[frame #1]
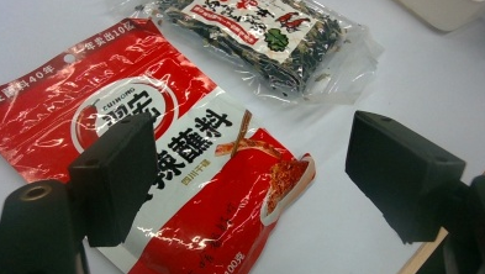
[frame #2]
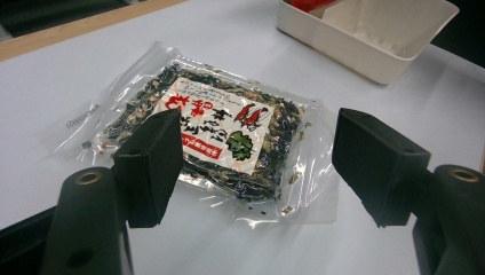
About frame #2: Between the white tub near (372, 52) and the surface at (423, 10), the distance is 5.5 in.
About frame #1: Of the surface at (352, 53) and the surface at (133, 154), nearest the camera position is the surface at (133, 154).
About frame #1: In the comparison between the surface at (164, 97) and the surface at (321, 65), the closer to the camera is the surface at (164, 97).
